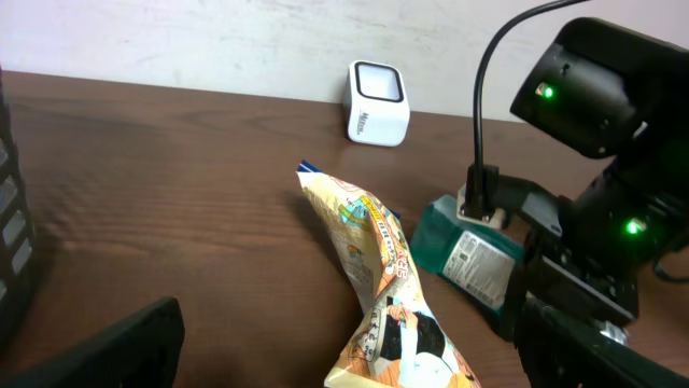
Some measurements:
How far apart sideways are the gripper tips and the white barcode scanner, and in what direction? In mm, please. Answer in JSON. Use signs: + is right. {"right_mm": 42}
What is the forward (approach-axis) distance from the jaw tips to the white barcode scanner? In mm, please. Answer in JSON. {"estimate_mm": 426}
